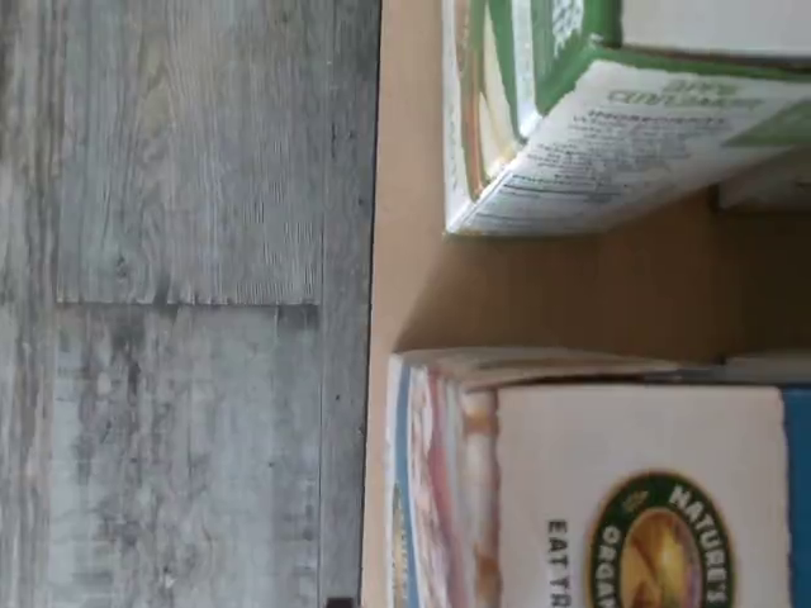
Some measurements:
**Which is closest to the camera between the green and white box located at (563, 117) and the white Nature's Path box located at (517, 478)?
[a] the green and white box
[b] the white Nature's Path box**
b

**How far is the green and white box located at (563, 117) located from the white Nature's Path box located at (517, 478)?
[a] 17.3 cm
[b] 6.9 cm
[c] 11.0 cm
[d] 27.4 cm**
b

